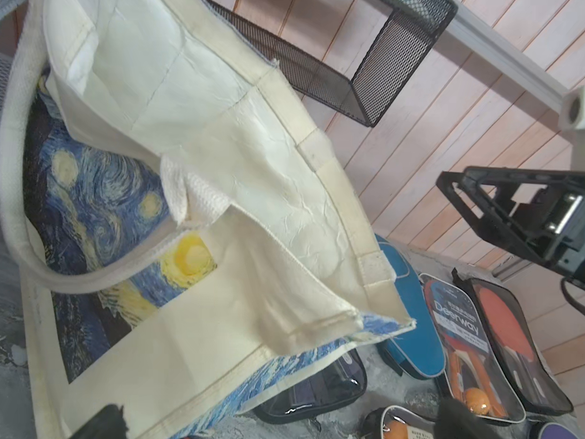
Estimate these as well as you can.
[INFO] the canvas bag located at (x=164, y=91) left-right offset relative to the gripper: 4 inches to the left
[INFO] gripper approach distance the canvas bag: 11 inches
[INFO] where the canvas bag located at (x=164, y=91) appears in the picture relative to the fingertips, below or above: above
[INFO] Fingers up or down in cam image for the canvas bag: up
